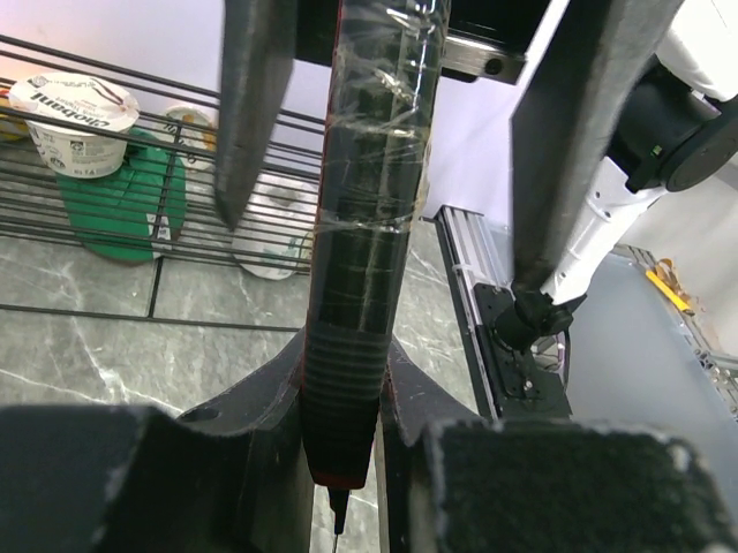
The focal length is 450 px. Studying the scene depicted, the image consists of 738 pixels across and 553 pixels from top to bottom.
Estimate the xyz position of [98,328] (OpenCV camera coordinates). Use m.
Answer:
(-0.281, 0.052, 0.468)

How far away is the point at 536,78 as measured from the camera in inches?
5.10

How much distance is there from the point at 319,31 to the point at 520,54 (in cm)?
6.6

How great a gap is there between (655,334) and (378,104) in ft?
3.179

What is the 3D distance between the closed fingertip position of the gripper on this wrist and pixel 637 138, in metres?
0.363

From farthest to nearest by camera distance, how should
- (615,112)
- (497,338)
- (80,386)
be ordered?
(497,338)
(80,386)
(615,112)

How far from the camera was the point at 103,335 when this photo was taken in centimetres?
46.6

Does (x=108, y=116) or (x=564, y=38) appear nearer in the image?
(x=564, y=38)

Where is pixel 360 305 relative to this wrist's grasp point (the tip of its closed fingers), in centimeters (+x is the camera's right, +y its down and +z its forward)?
(0.5, -1.3, -7.0)

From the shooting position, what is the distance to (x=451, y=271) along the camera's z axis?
0.752 metres

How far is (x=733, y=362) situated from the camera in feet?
2.860

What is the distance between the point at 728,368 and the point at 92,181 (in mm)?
1076

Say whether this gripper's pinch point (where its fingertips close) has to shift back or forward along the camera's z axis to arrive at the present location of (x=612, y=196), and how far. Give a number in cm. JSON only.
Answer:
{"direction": "forward", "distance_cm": 28.5}

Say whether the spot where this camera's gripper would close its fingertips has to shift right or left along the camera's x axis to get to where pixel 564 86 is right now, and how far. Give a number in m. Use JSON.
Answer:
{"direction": "right", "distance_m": 0.053}

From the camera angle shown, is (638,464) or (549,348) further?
(549,348)

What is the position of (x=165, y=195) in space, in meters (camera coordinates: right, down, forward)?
(-0.199, -0.083, 0.443)

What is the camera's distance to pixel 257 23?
9.3 cm

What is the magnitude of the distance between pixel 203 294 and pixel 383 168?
20.18 inches

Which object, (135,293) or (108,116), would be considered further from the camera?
(135,293)

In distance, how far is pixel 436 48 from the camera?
2.65 inches

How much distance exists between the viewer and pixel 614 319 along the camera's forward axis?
0.833m

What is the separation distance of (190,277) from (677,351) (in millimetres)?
868

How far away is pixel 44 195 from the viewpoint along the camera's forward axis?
1.749 feet

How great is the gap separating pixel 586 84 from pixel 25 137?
693mm

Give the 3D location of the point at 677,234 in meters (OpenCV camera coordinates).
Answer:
(0.733, -0.106, 1.056)

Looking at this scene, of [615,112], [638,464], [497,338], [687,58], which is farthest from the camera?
[497,338]

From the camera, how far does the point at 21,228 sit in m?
0.503
